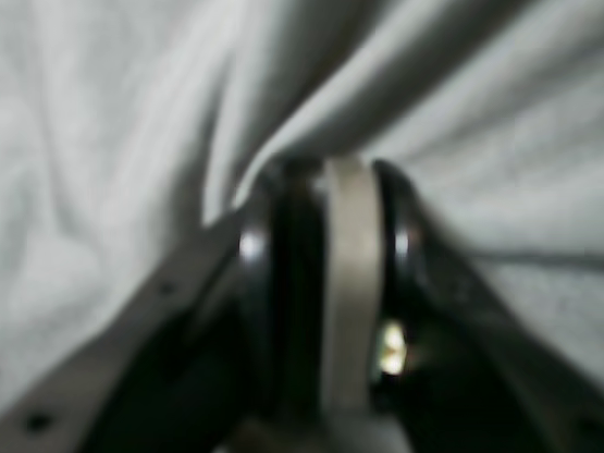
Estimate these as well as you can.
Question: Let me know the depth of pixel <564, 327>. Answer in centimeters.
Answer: 10 cm.

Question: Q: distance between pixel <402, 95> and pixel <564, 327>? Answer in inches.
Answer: 2 in.

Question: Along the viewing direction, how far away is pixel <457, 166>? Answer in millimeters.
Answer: 111 mm.

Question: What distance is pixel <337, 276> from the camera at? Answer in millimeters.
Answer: 90 mm.

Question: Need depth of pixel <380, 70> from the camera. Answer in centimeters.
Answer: 11 cm.

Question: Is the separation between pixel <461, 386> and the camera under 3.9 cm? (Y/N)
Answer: N.

